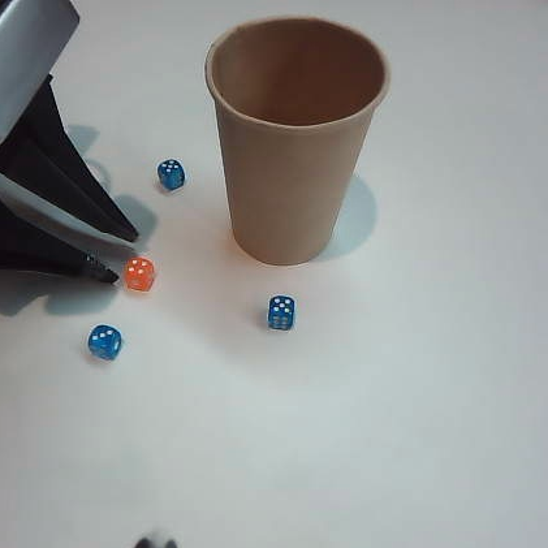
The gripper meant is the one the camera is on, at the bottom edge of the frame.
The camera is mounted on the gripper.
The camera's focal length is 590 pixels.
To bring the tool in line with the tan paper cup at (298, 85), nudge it right.
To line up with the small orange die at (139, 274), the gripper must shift left.
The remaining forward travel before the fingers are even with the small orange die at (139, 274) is 0.191 m.
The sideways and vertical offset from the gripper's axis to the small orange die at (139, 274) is 0.030 m left and 0.053 m down.
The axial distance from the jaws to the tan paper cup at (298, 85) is 0.230 m.
